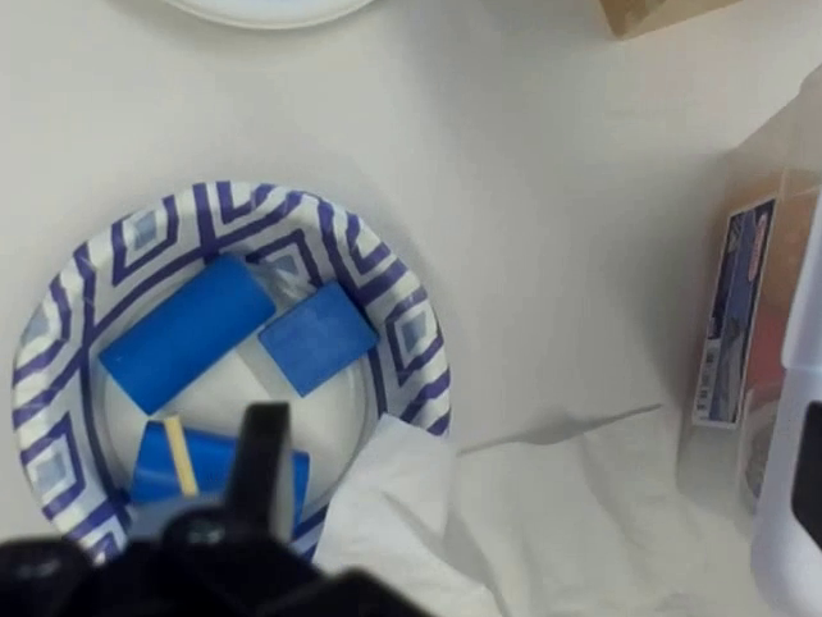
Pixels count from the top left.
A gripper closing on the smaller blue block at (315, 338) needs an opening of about 1.4 inches.
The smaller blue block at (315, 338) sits 13.8 inches from the camera.
